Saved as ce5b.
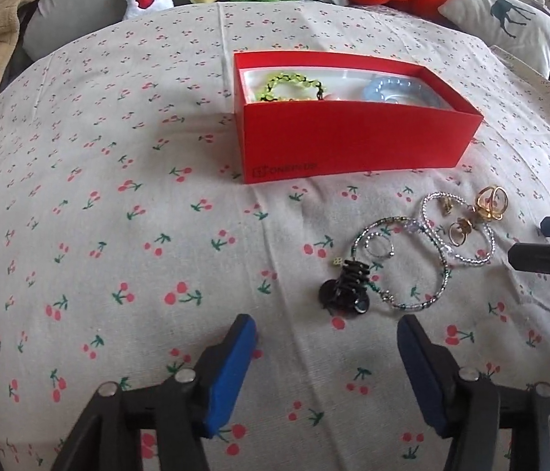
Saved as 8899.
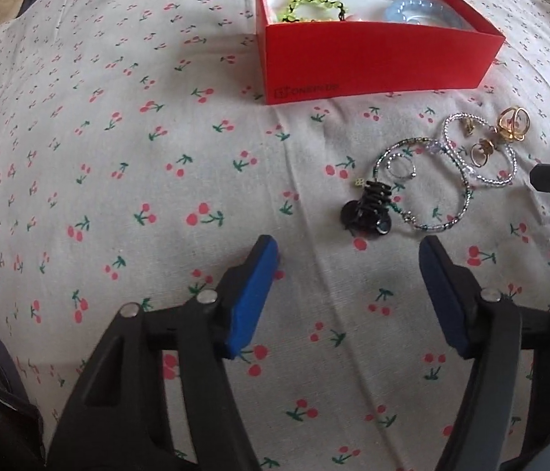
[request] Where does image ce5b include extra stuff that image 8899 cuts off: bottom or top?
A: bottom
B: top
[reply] B
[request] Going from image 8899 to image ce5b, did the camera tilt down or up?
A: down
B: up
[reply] B
